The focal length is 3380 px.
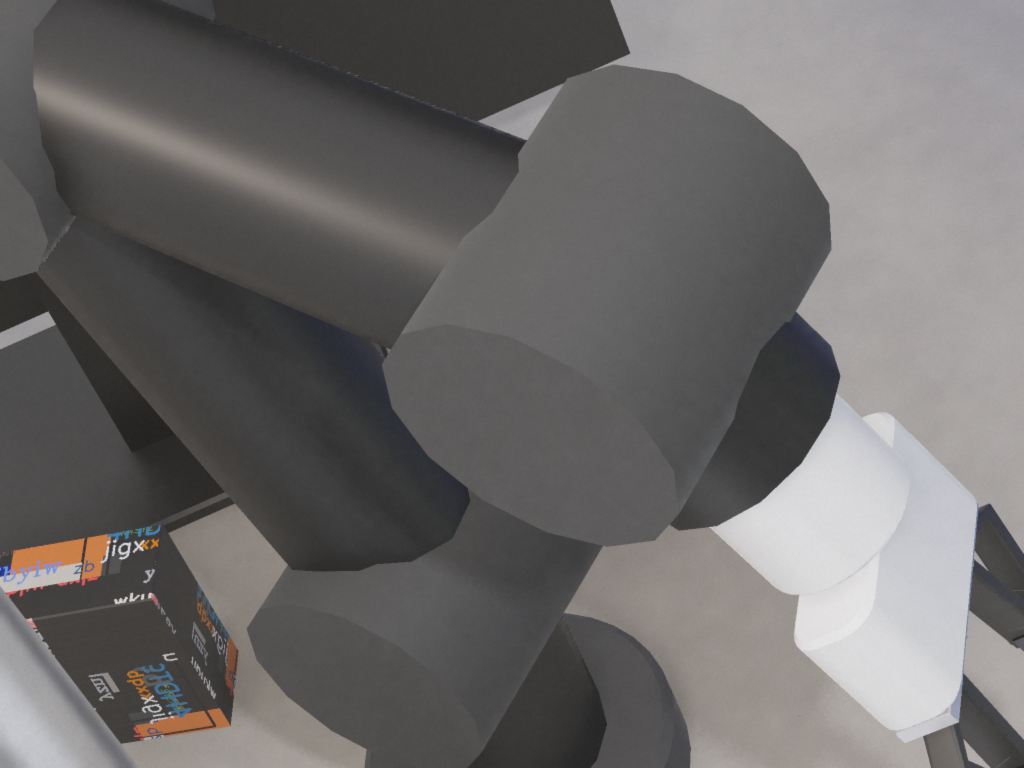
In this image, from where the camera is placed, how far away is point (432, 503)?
132.8 cm

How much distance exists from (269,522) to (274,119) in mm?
236

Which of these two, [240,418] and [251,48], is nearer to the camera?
[251,48]

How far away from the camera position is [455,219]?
1097mm

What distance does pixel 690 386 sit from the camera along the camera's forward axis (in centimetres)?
106.2

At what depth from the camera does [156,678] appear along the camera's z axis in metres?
1.539

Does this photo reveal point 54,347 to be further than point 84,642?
Yes

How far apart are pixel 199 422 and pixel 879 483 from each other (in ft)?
0.929

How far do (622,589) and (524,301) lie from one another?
1.690 ft

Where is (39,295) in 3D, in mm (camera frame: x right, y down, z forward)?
(-225, -42, 1607)

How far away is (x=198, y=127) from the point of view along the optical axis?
3.750ft

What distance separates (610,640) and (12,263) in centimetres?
38.3

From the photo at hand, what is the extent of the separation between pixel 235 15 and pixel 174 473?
244 millimetres

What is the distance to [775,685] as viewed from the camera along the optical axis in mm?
1487

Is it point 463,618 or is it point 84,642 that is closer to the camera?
point 463,618

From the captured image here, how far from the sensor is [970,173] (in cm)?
165.7

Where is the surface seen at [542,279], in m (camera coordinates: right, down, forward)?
(0.010, -0.033, 1.055)

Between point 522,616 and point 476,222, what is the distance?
292 mm

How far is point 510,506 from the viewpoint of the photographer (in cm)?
112.7

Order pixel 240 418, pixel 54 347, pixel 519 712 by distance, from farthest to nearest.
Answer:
pixel 54 347 → pixel 519 712 → pixel 240 418

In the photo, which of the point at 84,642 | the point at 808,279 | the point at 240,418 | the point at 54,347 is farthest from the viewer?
the point at 54,347

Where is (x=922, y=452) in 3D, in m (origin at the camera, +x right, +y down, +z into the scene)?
(0.146, 0.024, 1.199)

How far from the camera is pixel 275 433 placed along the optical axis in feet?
4.218
